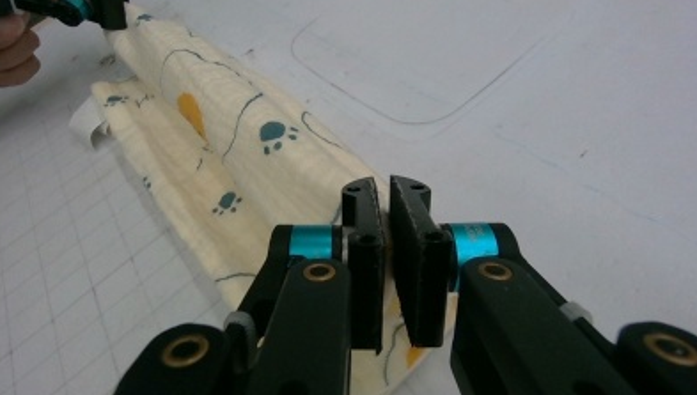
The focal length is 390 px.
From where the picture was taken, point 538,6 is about 22.4cm away.
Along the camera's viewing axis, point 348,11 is 27.4cm out.
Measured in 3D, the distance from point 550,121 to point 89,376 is 24.0cm.
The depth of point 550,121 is 17.9cm.
